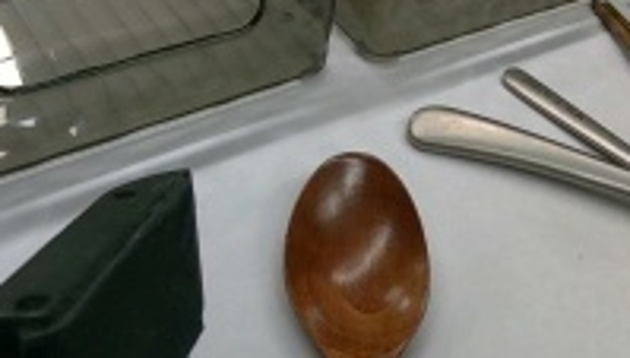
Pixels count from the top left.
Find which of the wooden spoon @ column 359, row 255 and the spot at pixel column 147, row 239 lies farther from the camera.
wooden spoon @ column 359, row 255
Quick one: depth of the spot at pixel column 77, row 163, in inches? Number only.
8.8
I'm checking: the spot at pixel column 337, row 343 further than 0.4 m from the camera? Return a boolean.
false
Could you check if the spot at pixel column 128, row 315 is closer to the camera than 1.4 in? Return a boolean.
false
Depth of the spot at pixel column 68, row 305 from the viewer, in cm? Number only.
6.8
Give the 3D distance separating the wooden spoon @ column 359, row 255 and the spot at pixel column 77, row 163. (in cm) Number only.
9.5
